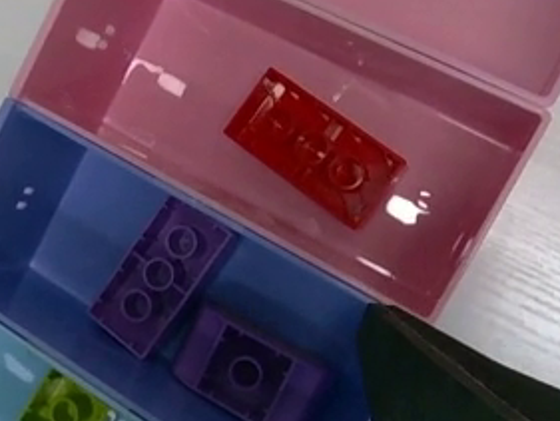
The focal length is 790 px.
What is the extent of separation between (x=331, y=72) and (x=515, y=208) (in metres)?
0.09

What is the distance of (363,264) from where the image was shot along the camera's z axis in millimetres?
319

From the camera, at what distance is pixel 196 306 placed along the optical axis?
1.072 feet

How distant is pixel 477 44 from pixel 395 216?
0.07m

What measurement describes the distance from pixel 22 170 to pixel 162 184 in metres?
0.07

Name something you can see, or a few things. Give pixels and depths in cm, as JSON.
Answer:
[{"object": "red brick", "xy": [313, 142], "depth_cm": 30.8}]

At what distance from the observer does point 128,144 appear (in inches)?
13.36

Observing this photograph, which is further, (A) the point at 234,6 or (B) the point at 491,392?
(A) the point at 234,6

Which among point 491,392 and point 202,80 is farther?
point 202,80

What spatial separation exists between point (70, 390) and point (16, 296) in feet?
0.16

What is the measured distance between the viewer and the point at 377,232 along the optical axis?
1.048 ft

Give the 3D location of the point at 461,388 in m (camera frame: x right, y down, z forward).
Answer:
(0.023, 0.023, 0.107)

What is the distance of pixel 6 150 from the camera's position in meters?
0.28

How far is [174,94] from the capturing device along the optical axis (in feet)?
1.11

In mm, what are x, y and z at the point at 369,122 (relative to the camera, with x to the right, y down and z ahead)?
(35, -35, 322)

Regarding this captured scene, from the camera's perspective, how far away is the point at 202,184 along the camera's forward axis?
33.0cm

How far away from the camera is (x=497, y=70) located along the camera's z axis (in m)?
0.32
